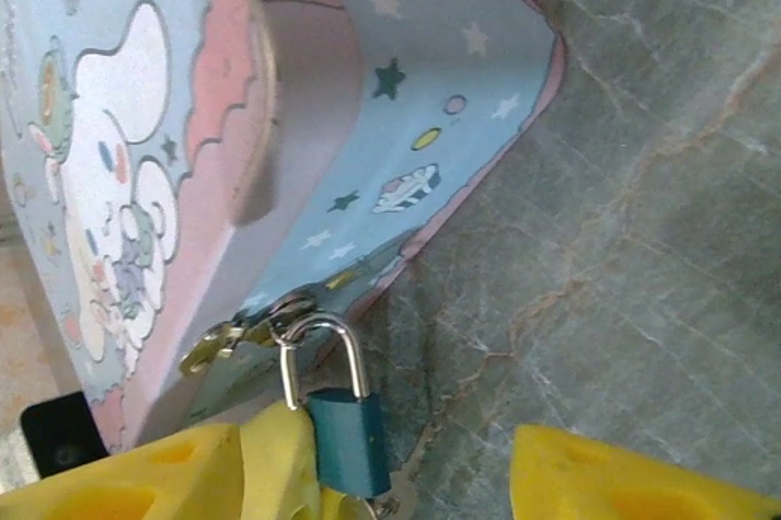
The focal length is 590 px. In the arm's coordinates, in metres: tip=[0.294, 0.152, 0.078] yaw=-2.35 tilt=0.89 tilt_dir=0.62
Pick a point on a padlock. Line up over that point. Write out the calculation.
Padlock: at (346, 442)
Going straight down, the gripper lands at: (598, 330)
Offset right in the image ≈ -0.043 m
Offset up in the image ≈ -0.037 m
Image right, in the arm's axes = (cos(yaw), sin(yaw)) = (cos(-2.35), sin(-2.35)) = (-0.703, -0.711)
Image up, in the arm's axes = (-sin(yaw), cos(yaw)) = (0.711, -0.703)
Move = offset right × image right + offset up × image up = -0.043 × (-0.703, -0.711) + (-0.037) × (0.711, -0.703) = (0.004, 0.057) m
New position = tip + move = (0.294, 0.152) + (0.004, 0.057) = (0.298, 0.209) m
Length of the move = √(0.004² + 0.057²) = 0.057 m
Already lined up (within 0.02 m)? 0.057 ≥ 0.02, so no
